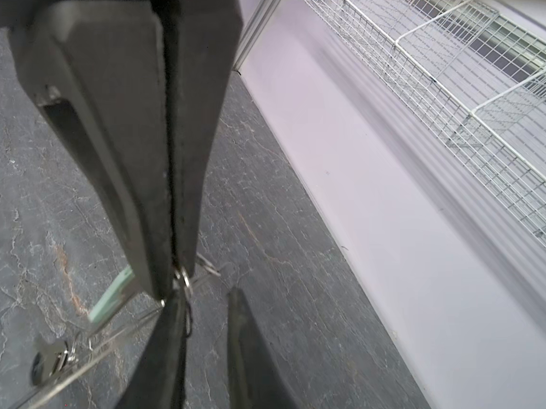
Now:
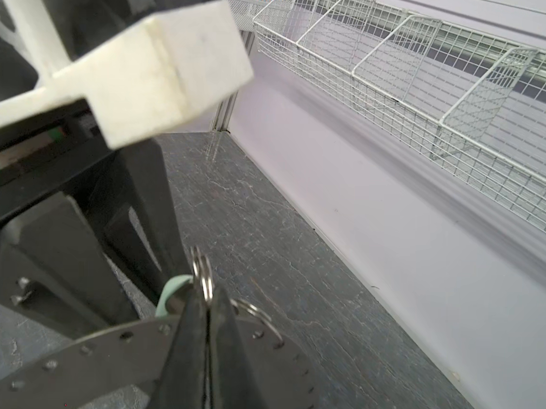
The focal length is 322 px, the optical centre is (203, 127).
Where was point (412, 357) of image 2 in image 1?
[363, 311]
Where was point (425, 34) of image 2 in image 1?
[477, 22]
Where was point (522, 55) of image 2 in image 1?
out of view
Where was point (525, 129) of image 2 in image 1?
[540, 142]
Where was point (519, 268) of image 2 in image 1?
[485, 262]
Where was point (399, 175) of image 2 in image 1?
[401, 155]
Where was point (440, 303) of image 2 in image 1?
[401, 274]
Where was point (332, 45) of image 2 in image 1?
[374, 10]
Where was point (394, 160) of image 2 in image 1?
[400, 140]
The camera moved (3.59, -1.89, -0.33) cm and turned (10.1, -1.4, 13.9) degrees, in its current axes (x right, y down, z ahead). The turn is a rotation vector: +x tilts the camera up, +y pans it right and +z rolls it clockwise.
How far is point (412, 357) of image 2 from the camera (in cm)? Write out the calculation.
In image 1: (363, 311)
Lens distortion: small, but non-square pixels can throw off triangulation
Depth by eye ≈ 44.6 cm
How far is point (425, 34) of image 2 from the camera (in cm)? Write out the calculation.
In image 1: (477, 22)
Lens distortion: small, but non-square pixels can throw off triangulation
Depth by eye ≈ 46.6 cm
